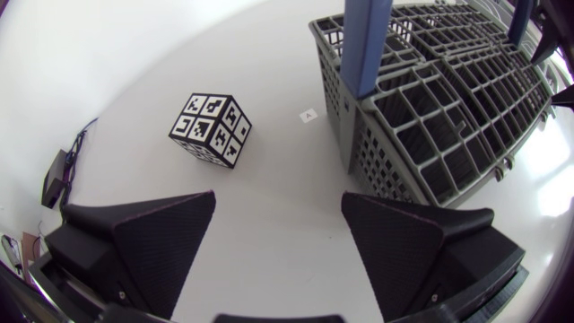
1. Estimate the distance between the camera and the surface at (x=388, y=235).
[a] 6.6 cm [b] 3.0 cm
[a] 6.6 cm
2. The surface at (x=345, y=248) — depth?
[a] 29.4 cm [b] 16.3 cm [c] 9.0 cm [d] 53.1 cm
[b] 16.3 cm
3. the depth at the cube at (x=211, y=130)?
[a] 1.7 cm [b] 18.6 cm [c] 3.8 cm [d] 8.4 cm
[b] 18.6 cm
4. Now determine: the surface at (x=337, y=10) or the surface at (x=343, y=160), which is farther from the camera?
[a] the surface at (x=337, y=10) [b] the surface at (x=343, y=160)
[a] the surface at (x=337, y=10)
5. Does the surface at (x=395, y=249) or the surface at (x=236, y=292) sit farther from the camera?
[a] the surface at (x=395, y=249) [b] the surface at (x=236, y=292)
[b] the surface at (x=236, y=292)
6. Depth reading at the surface at (x=210, y=71)?
[a] 33.2 cm [b] 46.8 cm [c] 92.9 cm [d] 65.9 cm
[a] 33.2 cm
